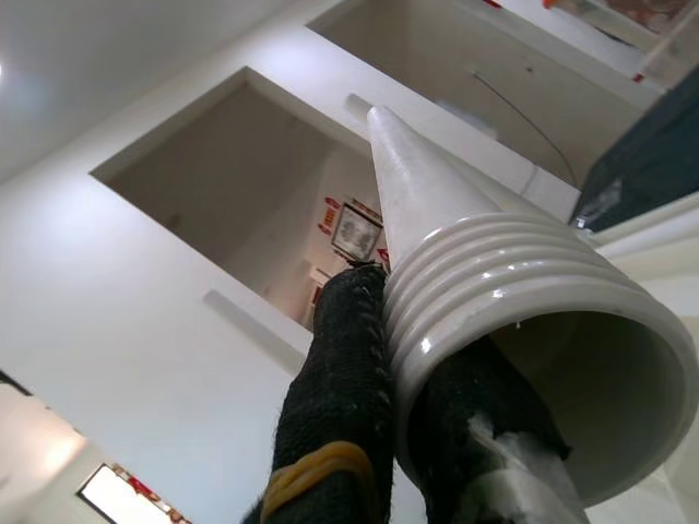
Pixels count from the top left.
* **depth to the point at x=481, y=271:** 6.7 centimeters
* **range to the point at x=663, y=412:** 7.0 centimeters
* **measured distance the point at x=362, y=280 to the point at x=370, y=348:** 2.1 centimeters
* **depth reading for the point at x=502, y=229:** 7.3 centimeters
